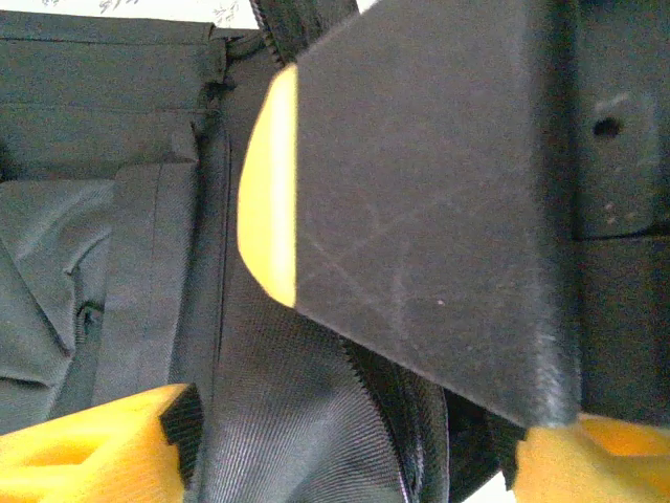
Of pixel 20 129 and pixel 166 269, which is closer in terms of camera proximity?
pixel 166 269

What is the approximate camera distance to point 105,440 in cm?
7.3

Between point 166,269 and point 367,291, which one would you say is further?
point 166,269

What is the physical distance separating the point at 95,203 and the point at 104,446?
0.626 ft

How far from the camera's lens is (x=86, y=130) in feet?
0.81

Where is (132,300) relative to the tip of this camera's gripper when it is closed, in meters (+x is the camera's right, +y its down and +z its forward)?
(-0.110, -0.009, 0.119)

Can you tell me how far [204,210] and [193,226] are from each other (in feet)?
0.04

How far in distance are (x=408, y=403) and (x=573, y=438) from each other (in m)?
0.06

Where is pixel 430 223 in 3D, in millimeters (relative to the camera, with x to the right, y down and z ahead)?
(11, -3, 48)

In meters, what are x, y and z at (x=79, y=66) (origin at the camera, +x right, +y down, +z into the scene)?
(-0.159, -0.114, 0.248)

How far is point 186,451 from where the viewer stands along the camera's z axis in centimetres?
8.7

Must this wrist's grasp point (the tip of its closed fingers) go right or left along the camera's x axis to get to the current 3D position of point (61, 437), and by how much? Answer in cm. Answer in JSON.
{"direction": "left", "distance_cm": 5.0}

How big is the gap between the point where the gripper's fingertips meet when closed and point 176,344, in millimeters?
147

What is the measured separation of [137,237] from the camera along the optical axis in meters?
0.21

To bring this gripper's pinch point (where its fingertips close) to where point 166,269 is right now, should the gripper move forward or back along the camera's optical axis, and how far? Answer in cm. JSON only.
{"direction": "forward", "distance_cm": 12.0}

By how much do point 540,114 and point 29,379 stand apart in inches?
10.40

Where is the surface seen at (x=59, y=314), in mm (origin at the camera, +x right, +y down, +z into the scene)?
(-151, 34, 218)

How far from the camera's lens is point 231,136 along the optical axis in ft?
0.76

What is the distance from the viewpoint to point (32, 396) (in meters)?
0.21

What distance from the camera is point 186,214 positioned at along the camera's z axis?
0.21 metres

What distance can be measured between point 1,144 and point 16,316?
4.30 inches

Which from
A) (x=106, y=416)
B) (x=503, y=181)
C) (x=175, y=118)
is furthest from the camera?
(x=175, y=118)

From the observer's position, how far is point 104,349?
0.21 metres

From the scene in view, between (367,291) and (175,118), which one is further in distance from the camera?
(175,118)

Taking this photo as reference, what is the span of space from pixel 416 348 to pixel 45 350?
0.24 m

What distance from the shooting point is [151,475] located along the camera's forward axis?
72 mm

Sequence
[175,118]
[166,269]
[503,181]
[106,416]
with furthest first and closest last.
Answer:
[175,118]
[166,269]
[106,416]
[503,181]
